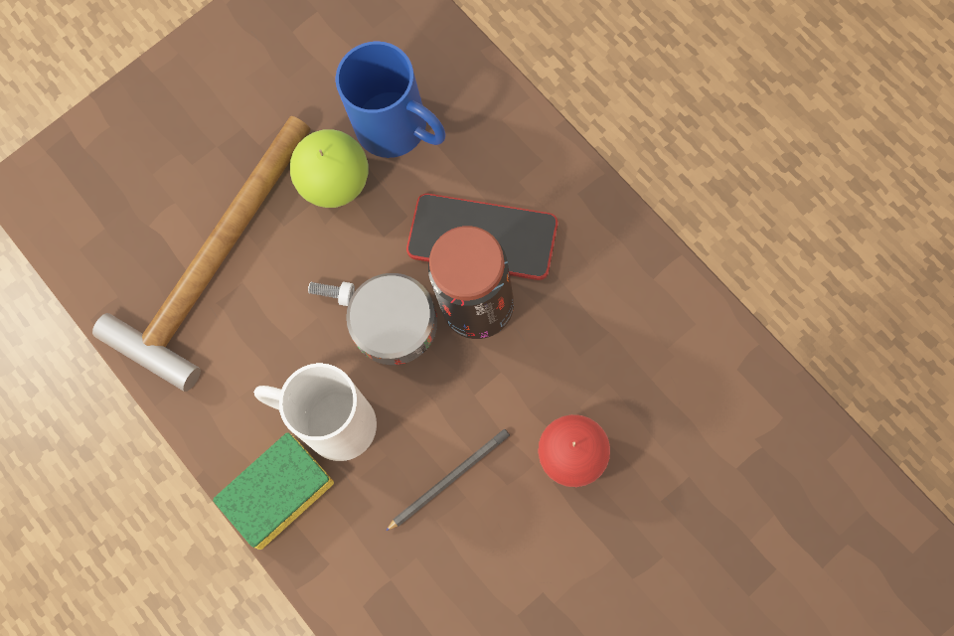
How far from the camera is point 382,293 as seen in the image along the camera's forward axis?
1.195 metres

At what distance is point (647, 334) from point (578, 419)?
0.412 ft

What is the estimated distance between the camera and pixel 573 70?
2.071m

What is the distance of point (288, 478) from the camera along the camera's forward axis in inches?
45.59

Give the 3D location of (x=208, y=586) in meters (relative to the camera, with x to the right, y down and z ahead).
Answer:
(-0.407, 0.407, 1.888)

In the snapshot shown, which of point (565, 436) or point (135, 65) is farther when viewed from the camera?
point (135, 65)

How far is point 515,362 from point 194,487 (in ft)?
2.938

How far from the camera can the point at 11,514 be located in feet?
6.366

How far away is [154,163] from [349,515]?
1.380 ft

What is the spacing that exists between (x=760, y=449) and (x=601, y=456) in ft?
0.518

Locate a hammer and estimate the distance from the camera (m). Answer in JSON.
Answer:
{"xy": [201, 270], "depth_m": 1.226}

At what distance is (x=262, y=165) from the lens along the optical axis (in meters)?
1.250

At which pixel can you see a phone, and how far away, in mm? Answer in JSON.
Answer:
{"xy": [504, 222], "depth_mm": 1233}

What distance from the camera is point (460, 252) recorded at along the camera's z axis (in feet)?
3.564

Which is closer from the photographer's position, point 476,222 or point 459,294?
point 459,294

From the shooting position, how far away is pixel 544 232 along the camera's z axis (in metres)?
1.228

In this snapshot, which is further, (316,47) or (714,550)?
(316,47)

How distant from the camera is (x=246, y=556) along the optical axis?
6.219 ft

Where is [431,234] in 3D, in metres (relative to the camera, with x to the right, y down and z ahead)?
(-0.045, -0.083, 1.236)
